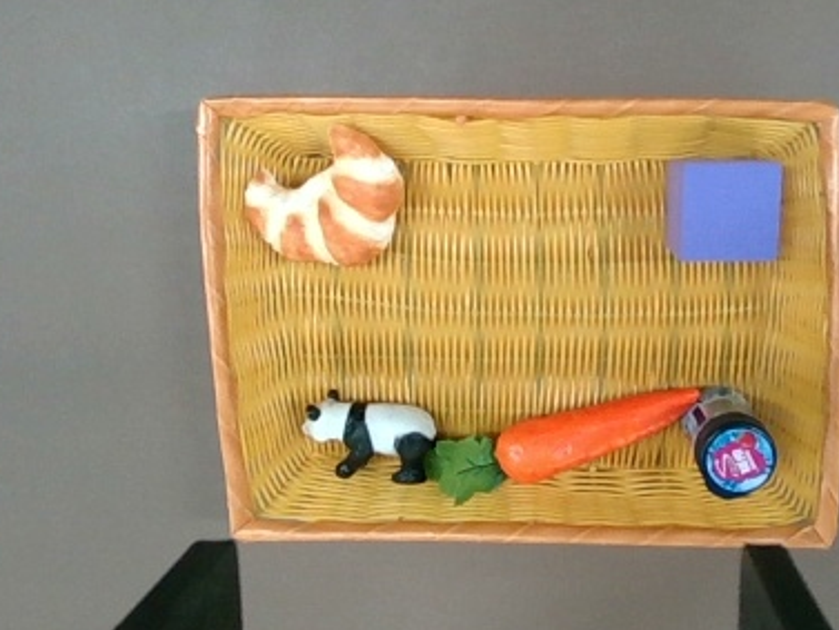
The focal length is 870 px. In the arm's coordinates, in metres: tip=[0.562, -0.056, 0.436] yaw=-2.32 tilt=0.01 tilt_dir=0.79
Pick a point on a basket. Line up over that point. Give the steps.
Basket: pixel (528, 292)
Where the gripper would land: (537, 304)
Error right in the picture: about -0.005 m
Error up in the picture: about 0.009 m
Picture right, in the arm's axes = (cos(yaw), sin(yaw)) = (cos(-2.32), sin(-2.32)) = (-0.681, -0.732)
Picture up, in the arm's axes = (-sin(yaw), cos(yaw)) = (0.732, -0.681)
Move = error right * picture right + error up * picture up = -0.005 * (-0.681, -0.732) + 0.009 * (0.732, -0.681) = (0.010, -0.002) m
Goal = tip + move = (0.562, -0.056) + (0.010, -0.002) = (0.572, -0.058) m
Distance to move = sqrt(0.010^2 + (-0.002)^2) = 0.010 m
Already lined up (within 0.02 m)? 0.010 < 0.02, so yes
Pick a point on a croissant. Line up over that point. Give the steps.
Croissant: pixel (337, 217)
Where the gripper would land: (537, 304)
Error right in the picture: about -0.124 m
Error up in the picture: about 0.065 m
Picture right, in the arm's axes = (cos(yaw), sin(yaw)) = (cos(-2.32), sin(-2.32)) = (-0.681, -0.732)
Picture up, in the arm's axes = (-sin(yaw), cos(yaw)) = (0.732, -0.681)
Move = error right * picture right + error up * picture up = -0.124 * (-0.681, -0.732) + 0.065 * (0.732, -0.681) = (0.132, 0.047) m
Goal = tip + move = (0.562, -0.056) + (0.132, 0.047) = (0.694, -0.009) m
Distance to move = sqrt(0.132^2 + 0.047^2) = 0.140 m
Already lined up (within 0.02 m)? 0.140 >= 0.02, so no
